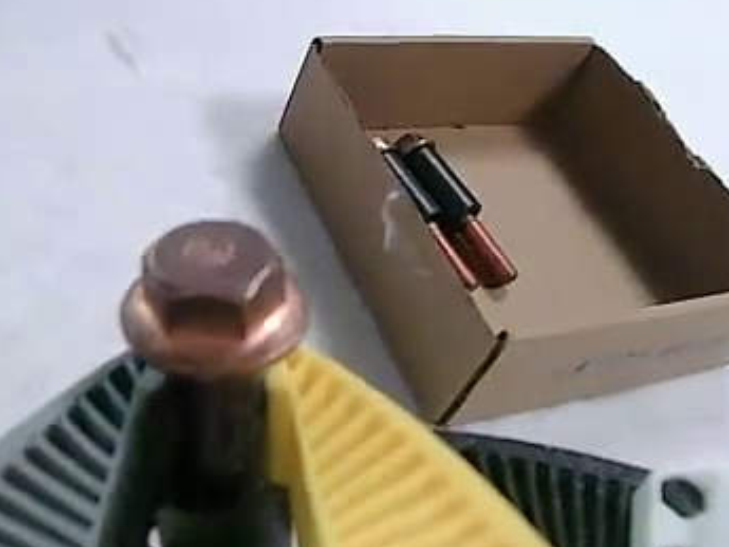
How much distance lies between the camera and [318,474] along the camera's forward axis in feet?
0.32

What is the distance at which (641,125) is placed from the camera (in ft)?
1.35

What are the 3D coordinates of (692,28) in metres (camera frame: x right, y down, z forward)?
(0.184, -0.139, 0.559)

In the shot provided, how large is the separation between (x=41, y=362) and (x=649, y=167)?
0.858 feet

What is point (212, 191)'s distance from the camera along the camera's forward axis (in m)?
0.34

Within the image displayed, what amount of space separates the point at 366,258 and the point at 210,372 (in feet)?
0.72

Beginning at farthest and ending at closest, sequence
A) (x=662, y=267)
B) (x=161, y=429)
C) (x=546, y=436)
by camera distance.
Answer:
(x=662, y=267) → (x=546, y=436) → (x=161, y=429)

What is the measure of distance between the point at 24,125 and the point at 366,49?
13.2cm

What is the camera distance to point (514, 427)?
0.34m

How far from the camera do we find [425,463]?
0.325ft

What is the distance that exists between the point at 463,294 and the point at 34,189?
0.466 ft

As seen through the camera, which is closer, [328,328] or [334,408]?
[334,408]

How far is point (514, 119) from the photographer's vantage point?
43.3 centimetres

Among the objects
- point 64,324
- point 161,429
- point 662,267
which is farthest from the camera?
point 662,267

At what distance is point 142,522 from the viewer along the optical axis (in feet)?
0.32

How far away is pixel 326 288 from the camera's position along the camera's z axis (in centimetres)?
33.3

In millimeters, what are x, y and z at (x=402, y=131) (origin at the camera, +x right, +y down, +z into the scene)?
(16, -59, 401)

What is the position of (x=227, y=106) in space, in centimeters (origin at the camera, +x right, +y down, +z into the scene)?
(-5.3, -6.5, 36.9)

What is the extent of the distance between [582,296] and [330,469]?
0.30 metres

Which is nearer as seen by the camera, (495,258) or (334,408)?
(334,408)

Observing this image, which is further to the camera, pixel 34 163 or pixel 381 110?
pixel 381 110

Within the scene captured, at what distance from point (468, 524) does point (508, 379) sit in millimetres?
220

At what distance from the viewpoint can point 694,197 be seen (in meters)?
0.40
